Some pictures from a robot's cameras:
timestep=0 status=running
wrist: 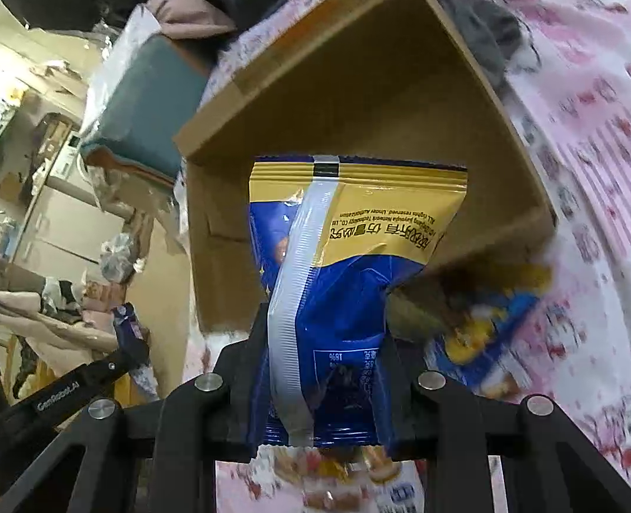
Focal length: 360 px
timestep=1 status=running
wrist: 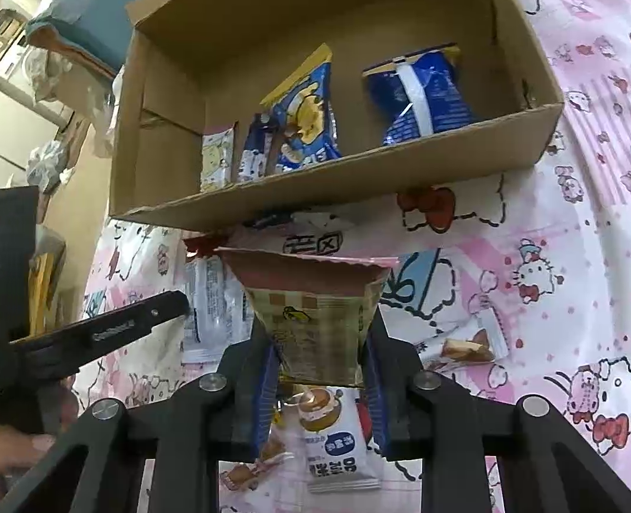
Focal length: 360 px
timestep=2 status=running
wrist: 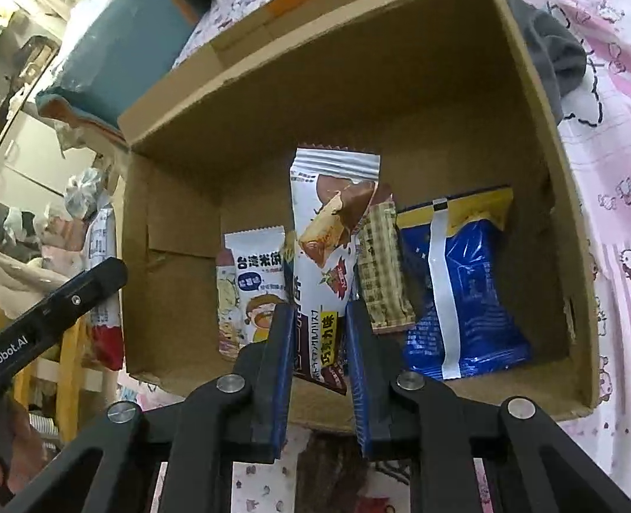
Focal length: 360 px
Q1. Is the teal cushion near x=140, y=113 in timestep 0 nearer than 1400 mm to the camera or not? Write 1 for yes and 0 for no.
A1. 1

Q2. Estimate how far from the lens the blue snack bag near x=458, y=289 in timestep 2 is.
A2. 168 mm.

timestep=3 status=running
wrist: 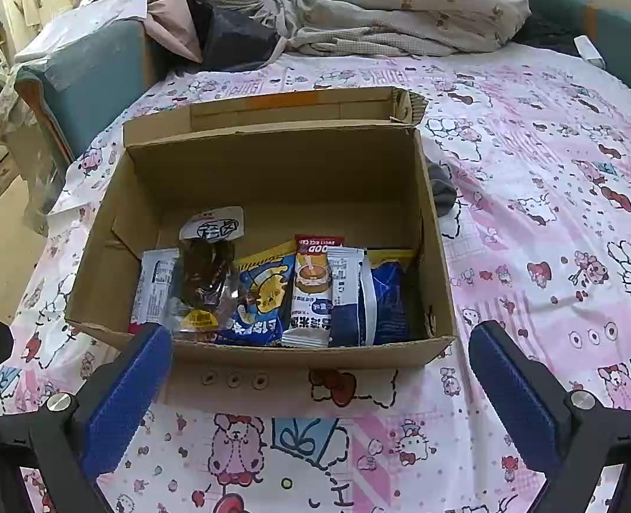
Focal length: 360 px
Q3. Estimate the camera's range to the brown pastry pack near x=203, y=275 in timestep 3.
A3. 318 mm.

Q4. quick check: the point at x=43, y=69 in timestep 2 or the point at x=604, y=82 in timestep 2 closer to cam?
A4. The point at x=604, y=82 in timestep 2.

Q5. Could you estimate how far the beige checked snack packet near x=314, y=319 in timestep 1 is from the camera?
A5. 88 mm.

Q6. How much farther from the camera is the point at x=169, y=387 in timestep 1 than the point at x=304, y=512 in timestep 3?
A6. 62 mm.

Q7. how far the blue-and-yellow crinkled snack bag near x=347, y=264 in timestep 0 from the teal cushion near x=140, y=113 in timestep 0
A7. 706 mm.

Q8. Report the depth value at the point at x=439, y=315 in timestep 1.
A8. 202 mm.

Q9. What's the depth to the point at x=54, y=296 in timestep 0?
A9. 1956 mm.

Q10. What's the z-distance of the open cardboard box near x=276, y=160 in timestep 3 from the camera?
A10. 329 mm.

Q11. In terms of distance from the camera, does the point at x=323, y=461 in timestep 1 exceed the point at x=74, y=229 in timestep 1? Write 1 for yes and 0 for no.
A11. 0

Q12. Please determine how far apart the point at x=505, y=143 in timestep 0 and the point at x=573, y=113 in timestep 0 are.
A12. 68 mm.

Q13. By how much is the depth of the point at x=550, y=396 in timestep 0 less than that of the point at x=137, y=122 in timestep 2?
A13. 87 mm.

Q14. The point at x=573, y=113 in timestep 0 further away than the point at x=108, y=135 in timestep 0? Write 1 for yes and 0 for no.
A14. 0

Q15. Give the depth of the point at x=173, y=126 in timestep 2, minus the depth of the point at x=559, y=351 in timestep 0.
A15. 46 mm.

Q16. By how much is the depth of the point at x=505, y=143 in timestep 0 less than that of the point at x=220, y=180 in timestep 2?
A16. 89 mm.

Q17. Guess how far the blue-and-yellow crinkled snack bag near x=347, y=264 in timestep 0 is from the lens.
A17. 96 mm.

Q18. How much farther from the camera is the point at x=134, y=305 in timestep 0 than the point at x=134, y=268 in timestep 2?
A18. 1776 mm.

